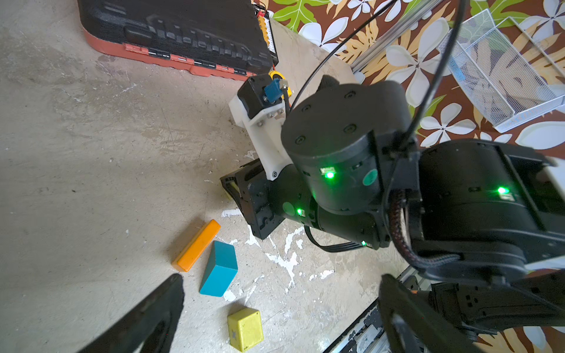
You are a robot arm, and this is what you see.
Is the teal block found on the right side of the jaws from the camera's view? Return a boolean.
Answer: False
Is the orange bar located at (191,253) found on the right side of the jaws from the camera's view? Return a boolean.
Answer: False
Is the yellow cube found on the right side of the jaws from the camera's view? Return a boolean.
Answer: False
How far must I push the gripper forward so the fingertips line up with the orange bar located at (191,253)?
Answer: About 10 centimetres.
